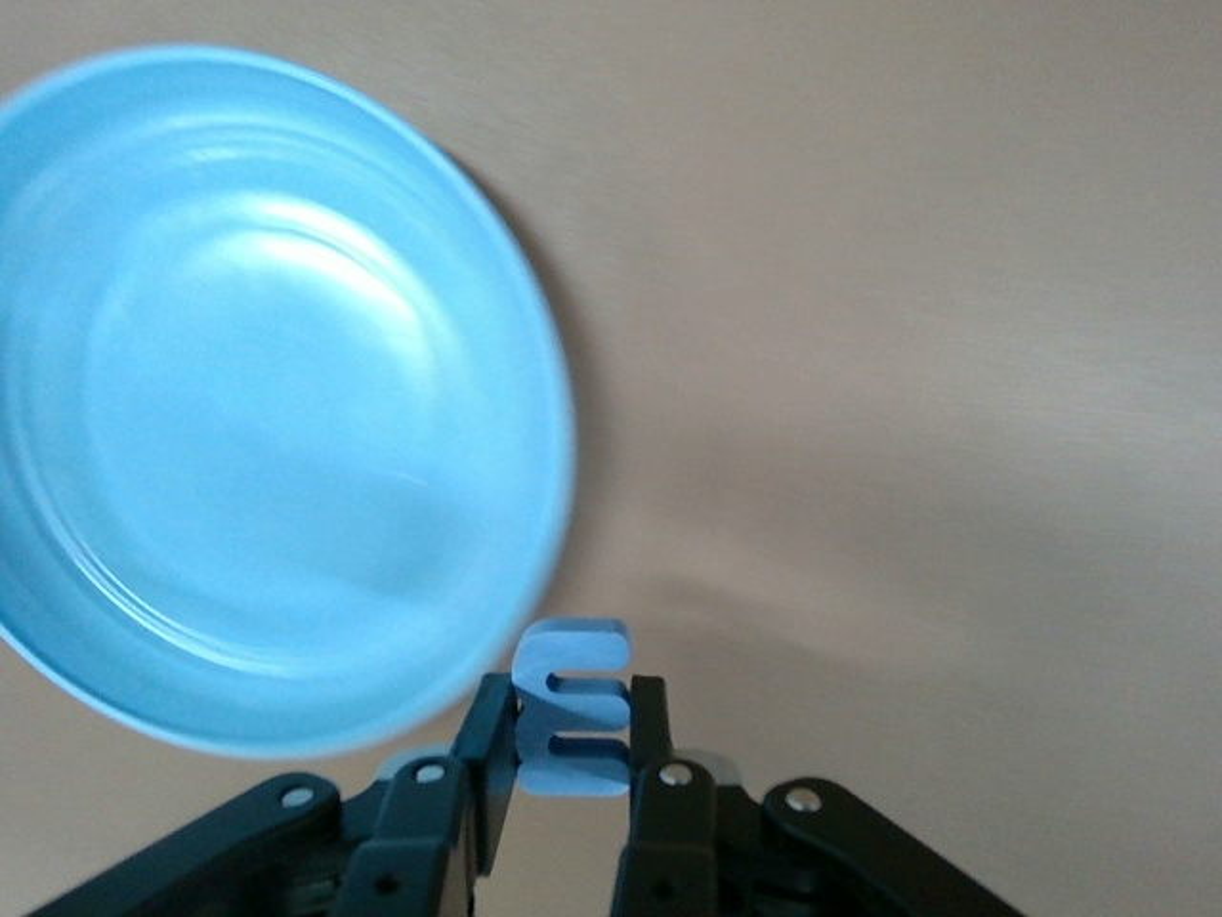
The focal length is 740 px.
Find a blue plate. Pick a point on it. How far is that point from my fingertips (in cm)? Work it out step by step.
Where the fingertips would meet: at (570, 746), depth ≈ 16.4 cm
Blue plate: at (287, 411), depth ≈ 22.6 cm
Ahead = object depth − fingertip depth = 22.6 − 16.4 = 6.2 cm
Right of the fingertips ≈ -9.1 cm
Down from the fingertips ≈ -7.9 cm
Distance = √(ahead² + right² + down²) = √(6.2² + (-9.1)² + (-7.9)²) = 13.6 cm
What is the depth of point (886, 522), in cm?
22.1
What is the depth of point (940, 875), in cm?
9.3
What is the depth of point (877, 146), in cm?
20.2
